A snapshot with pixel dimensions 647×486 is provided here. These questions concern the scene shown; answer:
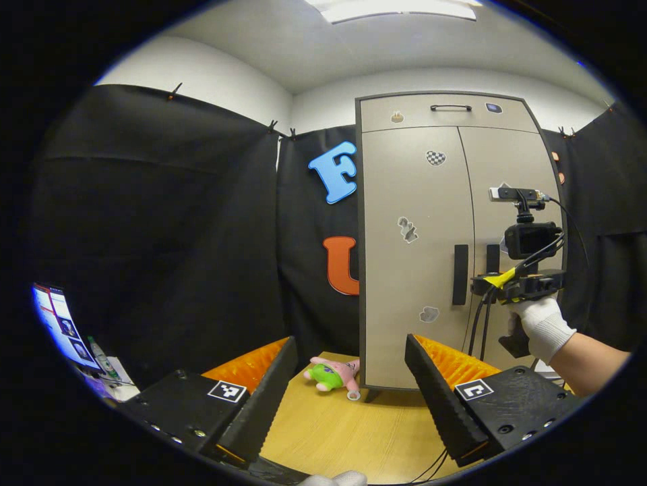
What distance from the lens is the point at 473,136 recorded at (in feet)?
1.270

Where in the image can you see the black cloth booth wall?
[162, 236]

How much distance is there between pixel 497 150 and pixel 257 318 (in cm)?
125.3

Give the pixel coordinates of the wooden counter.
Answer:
(344, 432)

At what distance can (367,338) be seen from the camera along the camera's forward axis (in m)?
0.516

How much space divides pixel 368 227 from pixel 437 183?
0.206 meters

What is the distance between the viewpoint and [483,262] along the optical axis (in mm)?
391

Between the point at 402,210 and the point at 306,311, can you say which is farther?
the point at 306,311

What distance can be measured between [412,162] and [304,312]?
3.286ft

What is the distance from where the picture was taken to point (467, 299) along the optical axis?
0.407 meters

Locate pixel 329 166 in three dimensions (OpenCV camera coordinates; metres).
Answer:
(0.024, -0.453, 1.063)

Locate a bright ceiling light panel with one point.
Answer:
(397,8)

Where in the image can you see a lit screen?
[63,328]

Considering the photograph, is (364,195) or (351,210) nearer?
(364,195)

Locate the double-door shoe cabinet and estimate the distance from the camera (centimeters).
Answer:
[425,270], 45.2 centimeters

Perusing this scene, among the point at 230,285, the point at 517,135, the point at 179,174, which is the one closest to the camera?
the point at 517,135

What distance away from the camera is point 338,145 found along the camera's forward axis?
104.6 cm

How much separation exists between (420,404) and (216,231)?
112.9 cm

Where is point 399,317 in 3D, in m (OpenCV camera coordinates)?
(0.183, 0.210, 0.480)

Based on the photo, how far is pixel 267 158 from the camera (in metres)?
1.114

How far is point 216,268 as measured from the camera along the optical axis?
893mm

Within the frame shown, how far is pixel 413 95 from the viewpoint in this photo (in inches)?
17.63
